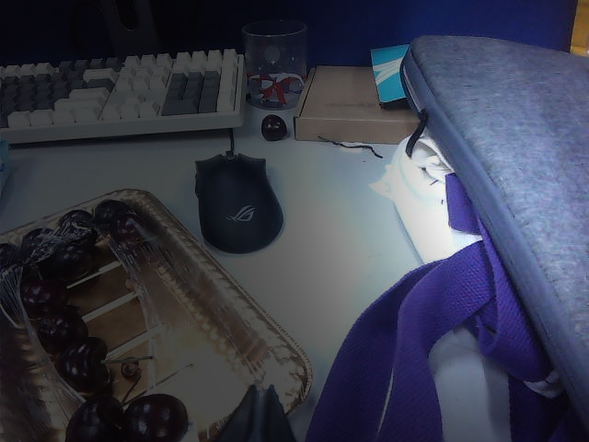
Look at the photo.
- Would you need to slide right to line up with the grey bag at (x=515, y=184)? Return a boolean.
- true
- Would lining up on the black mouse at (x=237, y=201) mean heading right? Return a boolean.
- false
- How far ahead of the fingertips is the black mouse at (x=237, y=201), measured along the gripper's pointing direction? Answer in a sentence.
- Looking down the gripper's axis, the fingertips are behind the black mouse at (x=237, y=201) by 21.4 cm.
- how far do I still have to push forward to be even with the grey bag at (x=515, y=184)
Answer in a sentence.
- The forward offset of the grey bag at (x=515, y=184) from the gripper's fingertips along the tool axis is 14.0 cm.
